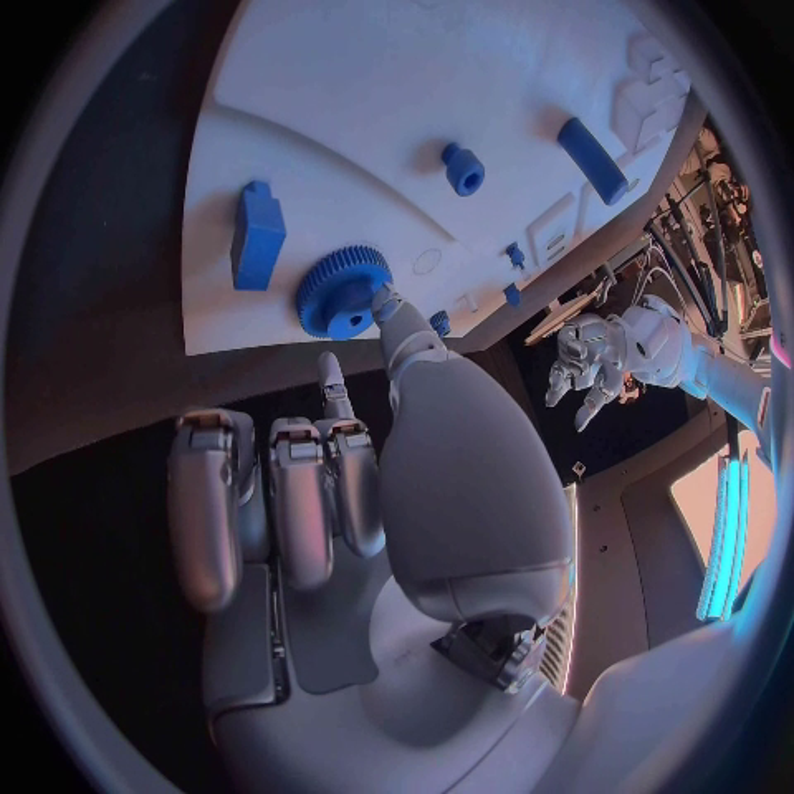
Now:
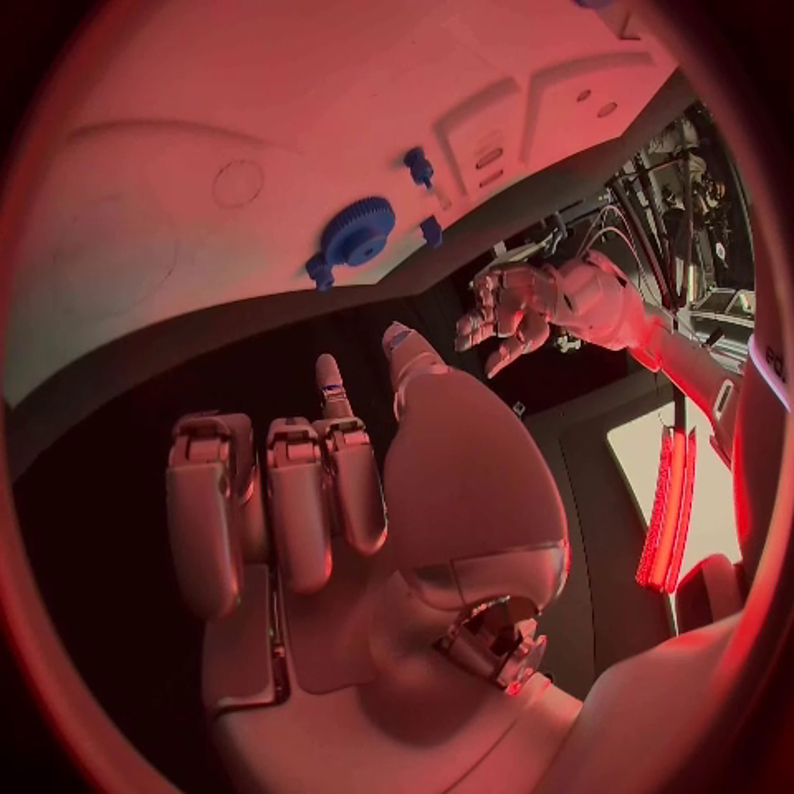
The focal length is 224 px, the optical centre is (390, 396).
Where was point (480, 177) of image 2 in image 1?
[548, 254]
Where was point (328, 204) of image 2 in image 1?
[459, 277]
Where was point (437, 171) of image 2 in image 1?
[525, 256]
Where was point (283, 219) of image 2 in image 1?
[434, 284]
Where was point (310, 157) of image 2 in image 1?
[462, 249]
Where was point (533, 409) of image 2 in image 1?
[594, 469]
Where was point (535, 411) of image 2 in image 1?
[596, 470]
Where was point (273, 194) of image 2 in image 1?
[437, 268]
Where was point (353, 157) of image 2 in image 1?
[481, 250]
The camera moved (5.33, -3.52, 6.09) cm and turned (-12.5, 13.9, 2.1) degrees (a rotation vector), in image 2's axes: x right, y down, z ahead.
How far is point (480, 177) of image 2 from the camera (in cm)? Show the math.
Match in image 1: (548, 254)
Lens distortion: too large to triangulate
Depth by eye ≈ 15.1 cm
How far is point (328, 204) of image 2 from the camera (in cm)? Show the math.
Match in image 1: (459, 277)
Lens distortion: too large to triangulate
Depth by eye ≈ 11.7 cm
